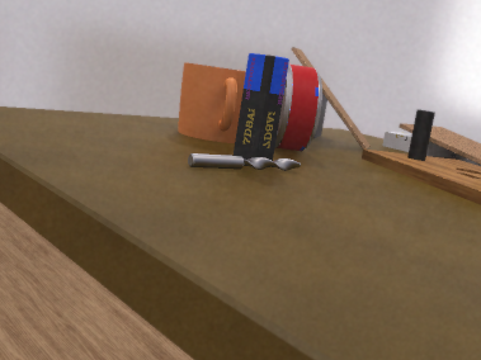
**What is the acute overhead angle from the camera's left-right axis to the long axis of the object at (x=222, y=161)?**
about 32°

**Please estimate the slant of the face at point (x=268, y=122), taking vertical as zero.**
about 1°

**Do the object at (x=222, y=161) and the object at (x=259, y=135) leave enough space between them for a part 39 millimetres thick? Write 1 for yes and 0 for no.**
0

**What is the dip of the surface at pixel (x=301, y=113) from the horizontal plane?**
about 88°

